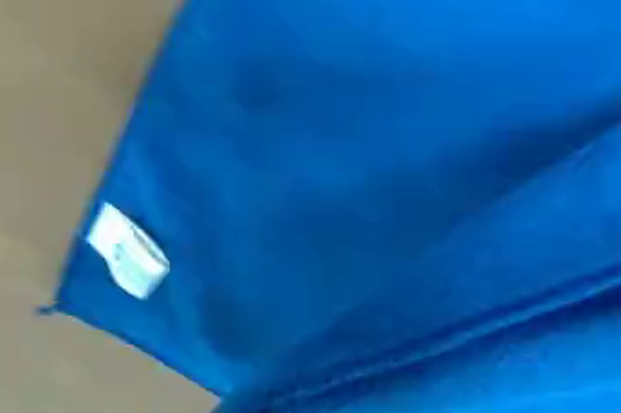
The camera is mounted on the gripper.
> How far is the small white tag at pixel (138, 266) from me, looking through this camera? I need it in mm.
Depth: 283 mm.
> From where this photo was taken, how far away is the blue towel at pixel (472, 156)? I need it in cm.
I'd estimate 24.2 cm.
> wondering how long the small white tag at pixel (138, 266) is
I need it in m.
Roughly 0.035 m at its longest.
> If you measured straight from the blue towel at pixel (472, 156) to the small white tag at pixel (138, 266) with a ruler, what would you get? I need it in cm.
They're about 13.5 cm apart.
